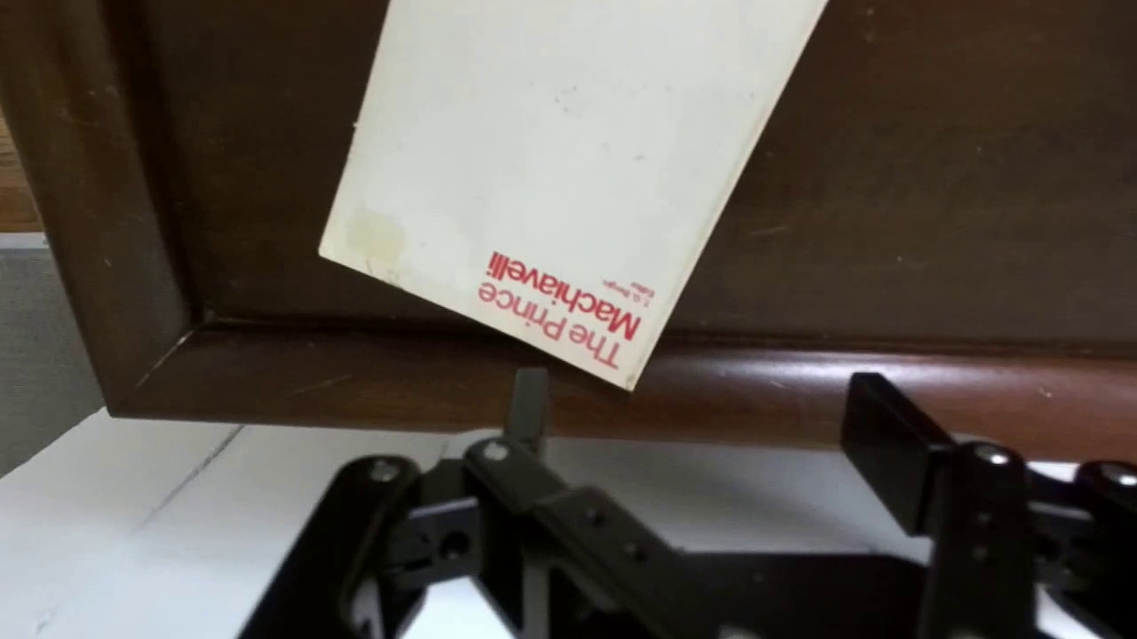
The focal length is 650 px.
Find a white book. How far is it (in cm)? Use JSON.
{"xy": [569, 143], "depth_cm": 21.4}
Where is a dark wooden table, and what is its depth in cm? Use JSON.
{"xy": [958, 222], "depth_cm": 23.0}
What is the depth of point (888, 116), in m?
0.218
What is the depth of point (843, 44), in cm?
21.0
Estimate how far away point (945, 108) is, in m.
0.216
